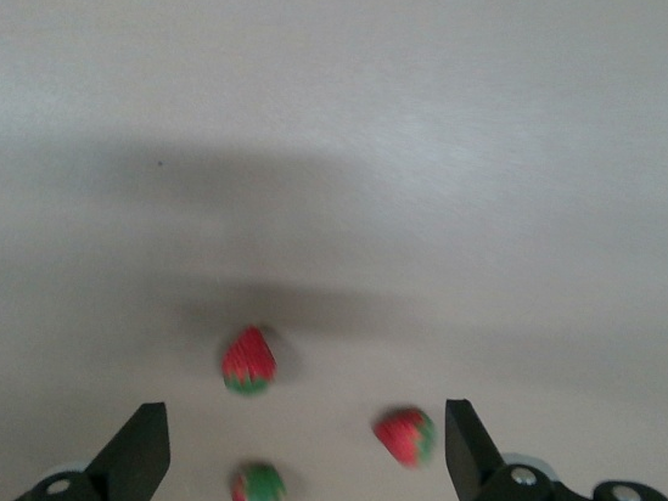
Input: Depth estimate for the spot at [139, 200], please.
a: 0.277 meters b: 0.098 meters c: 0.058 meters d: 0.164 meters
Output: a
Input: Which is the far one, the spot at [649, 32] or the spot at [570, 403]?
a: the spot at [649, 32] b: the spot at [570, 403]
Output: b
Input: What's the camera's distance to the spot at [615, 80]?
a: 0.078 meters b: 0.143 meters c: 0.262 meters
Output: c
